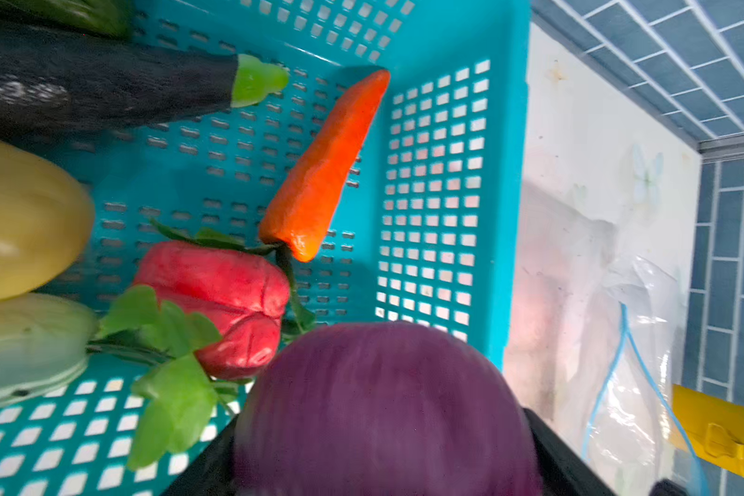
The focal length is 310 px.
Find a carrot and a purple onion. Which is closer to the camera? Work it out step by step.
Carrot: pixel (329, 162), depth ≈ 19.4 cm
Purple onion: pixel (383, 410), depth ≈ 6.1 cm
Depths: 6.1 < 19.4
Closer: purple onion
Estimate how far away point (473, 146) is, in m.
0.185
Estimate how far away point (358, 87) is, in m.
0.214
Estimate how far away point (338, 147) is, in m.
0.199
